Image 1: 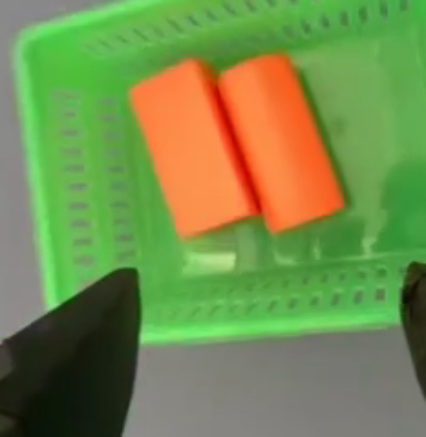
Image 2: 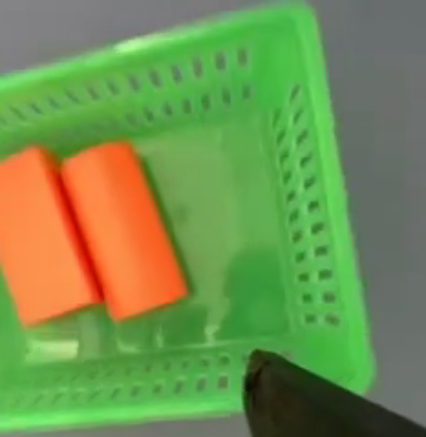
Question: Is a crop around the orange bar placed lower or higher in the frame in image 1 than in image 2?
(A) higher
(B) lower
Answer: A

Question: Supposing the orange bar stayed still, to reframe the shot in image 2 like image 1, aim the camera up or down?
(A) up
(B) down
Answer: B

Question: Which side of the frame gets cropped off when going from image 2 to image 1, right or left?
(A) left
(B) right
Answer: B

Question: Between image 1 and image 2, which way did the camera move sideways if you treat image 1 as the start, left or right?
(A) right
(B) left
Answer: A

